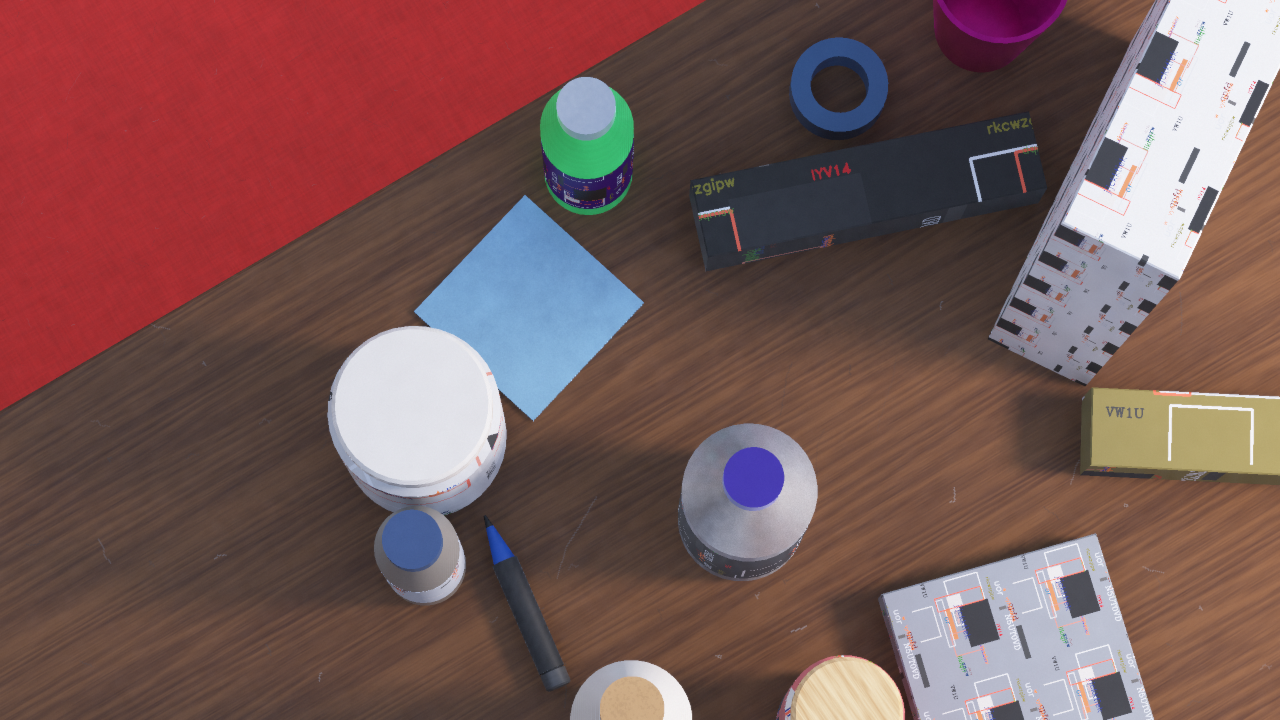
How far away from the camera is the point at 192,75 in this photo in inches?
102.56

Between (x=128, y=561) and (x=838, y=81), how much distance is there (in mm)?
469

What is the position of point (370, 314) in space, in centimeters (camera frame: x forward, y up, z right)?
(170.9, 2.5, -14.7)

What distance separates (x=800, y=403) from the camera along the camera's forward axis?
1702mm

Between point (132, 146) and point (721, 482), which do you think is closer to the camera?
point (721, 482)

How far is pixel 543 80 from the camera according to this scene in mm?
2607

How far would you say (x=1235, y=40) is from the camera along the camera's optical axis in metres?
1.439

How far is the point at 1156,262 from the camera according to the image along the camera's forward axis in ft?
4.659

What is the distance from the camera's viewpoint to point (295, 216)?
2.585 meters

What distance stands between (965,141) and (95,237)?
42.82 inches

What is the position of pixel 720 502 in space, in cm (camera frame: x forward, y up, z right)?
(155.8, -7.1, 4.0)

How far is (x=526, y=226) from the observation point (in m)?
1.716

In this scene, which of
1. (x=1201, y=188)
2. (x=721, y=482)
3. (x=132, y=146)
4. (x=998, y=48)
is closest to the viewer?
(x=1201, y=188)

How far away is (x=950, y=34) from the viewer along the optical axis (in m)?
1.672

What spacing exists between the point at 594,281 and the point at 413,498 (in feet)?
0.588

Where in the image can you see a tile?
(531, 306)

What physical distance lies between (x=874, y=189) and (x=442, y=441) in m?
0.281

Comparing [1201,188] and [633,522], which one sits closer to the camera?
[1201,188]
